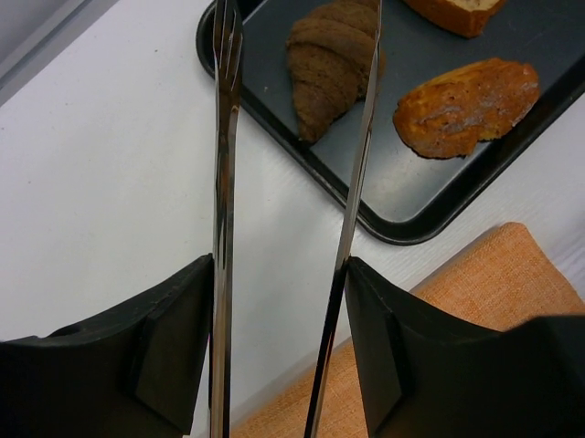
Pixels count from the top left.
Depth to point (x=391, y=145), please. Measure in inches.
11.0 in
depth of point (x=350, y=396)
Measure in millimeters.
253 mm
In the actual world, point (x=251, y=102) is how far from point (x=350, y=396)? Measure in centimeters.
23.2 cm
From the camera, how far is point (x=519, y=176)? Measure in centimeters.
26.9 cm
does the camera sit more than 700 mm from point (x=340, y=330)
No
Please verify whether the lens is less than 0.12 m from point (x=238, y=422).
No
